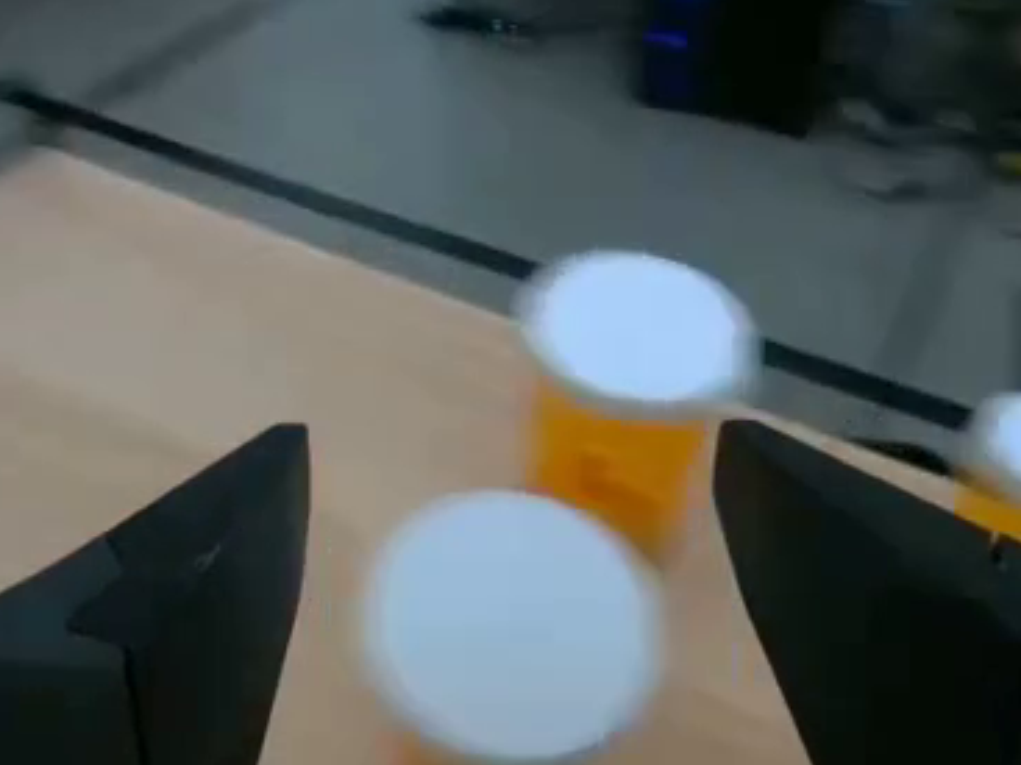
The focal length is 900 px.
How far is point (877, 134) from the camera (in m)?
2.270
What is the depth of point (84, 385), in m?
0.257
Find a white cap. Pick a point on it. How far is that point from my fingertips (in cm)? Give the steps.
Where the fingertips would meet: at (511, 456), depth ≈ 10.9 cm
White cap: at (510, 599), depth ≈ 13.5 cm
Forward = object depth − fingertip depth = 13.5 − 10.9 = 2.6 cm
Right of the fingertips ≈ 0.2 cm
Down from the fingertips ≈ 2.6 cm
Total distance = √(forward² + right² + down²) = √(2.6² + 0.2² + 2.6²) = 3.7 cm
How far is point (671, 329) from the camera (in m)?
0.182
